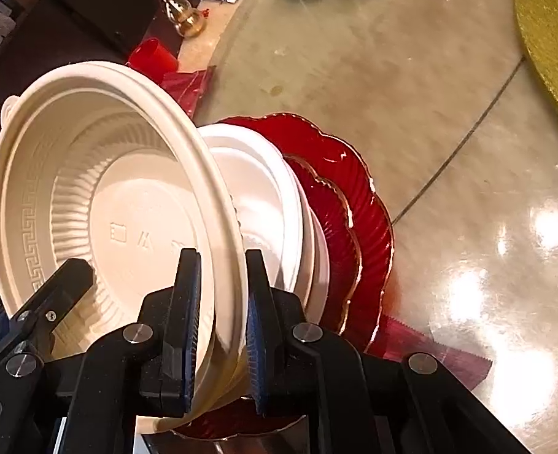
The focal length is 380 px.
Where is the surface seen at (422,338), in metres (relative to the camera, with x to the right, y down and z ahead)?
(0.085, 0.066, 0.204)

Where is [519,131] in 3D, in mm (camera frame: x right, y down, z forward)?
(177, -60, 229)

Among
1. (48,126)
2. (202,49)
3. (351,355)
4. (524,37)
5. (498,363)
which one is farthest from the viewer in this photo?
(202,49)

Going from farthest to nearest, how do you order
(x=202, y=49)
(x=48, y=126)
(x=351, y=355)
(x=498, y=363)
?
1. (x=202, y=49)
2. (x=498, y=363)
3. (x=48, y=126)
4. (x=351, y=355)

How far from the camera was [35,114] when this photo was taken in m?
0.13

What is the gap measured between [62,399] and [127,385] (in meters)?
0.02

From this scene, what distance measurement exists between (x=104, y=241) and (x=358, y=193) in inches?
5.17

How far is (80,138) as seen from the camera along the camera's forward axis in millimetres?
152

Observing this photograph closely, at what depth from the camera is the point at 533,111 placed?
0.743ft

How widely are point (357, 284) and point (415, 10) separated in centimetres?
27.1

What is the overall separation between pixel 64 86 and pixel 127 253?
81 mm

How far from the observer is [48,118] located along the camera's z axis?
0.14 metres

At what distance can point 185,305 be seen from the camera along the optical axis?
0.09 meters

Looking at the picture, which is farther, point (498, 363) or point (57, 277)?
point (498, 363)

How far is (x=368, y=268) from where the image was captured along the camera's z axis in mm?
185

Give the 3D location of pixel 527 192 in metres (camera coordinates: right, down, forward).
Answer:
(0.169, -0.016, 0.216)

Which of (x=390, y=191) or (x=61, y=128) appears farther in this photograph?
(x=390, y=191)

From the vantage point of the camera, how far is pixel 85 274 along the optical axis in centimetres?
16.6

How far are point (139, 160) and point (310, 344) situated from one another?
0.12m

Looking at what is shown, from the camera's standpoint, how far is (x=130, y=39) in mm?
1145

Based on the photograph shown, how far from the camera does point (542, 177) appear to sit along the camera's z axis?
0.21 metres

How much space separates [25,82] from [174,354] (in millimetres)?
1117

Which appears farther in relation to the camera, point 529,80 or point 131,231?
point 529,80
